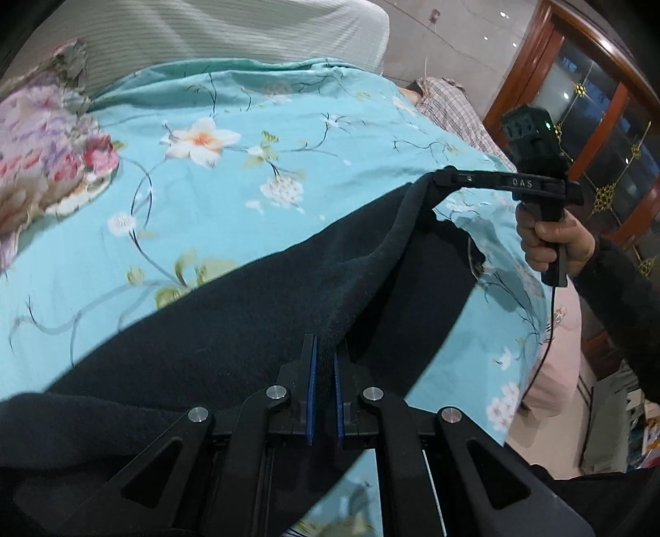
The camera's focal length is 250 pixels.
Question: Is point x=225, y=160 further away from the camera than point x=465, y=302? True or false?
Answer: True.

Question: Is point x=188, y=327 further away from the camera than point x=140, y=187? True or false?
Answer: False.

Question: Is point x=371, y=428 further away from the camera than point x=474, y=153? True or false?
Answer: False.

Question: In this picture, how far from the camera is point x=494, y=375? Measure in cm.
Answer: The distance between the lens and point x=494, y=375 is 20.4 cm.

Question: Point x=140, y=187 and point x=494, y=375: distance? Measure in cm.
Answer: Point x=140, y=187 and point x=494, y=375 are 43.4 cm apart.

